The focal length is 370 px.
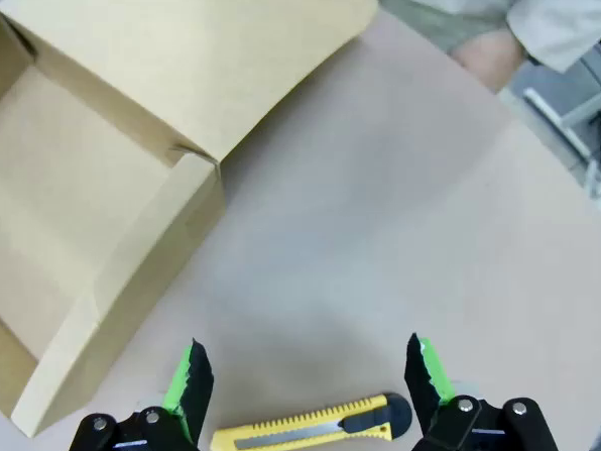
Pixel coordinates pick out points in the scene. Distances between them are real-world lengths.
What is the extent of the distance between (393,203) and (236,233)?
4.77 inches

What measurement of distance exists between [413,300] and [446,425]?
181 mm

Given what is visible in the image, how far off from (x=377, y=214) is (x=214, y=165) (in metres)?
0.143

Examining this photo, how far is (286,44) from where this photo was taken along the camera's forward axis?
21.6 centimetres

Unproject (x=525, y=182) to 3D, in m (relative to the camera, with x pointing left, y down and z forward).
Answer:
(-0.214, -0.043, 0.302)

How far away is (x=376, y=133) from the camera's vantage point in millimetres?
288

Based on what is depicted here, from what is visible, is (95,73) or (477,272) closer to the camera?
(95,73)

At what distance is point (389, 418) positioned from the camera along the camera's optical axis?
232 mm

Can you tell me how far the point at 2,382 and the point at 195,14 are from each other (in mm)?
264

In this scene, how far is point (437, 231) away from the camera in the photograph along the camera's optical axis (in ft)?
0.911

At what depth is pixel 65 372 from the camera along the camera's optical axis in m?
0.140

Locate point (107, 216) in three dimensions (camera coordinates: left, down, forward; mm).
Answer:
(141, -8, 243)

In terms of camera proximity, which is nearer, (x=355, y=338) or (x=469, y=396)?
(x=469, y=396)

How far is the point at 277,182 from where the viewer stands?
26.8 centimetres

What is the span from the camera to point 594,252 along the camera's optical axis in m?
0.302

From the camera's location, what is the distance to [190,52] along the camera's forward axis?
194mm

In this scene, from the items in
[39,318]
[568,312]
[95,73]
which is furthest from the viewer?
[568,312]

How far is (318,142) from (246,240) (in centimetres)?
9.3

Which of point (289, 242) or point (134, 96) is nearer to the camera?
point (134, 96)

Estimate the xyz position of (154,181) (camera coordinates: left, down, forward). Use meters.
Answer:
(0.107, -0.033, 0.254)

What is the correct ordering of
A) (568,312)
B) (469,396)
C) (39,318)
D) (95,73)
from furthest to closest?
(568,312), (39,318), (95,73), (469,396)

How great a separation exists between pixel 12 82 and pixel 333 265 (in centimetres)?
33.3

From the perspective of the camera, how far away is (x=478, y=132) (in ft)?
1.000
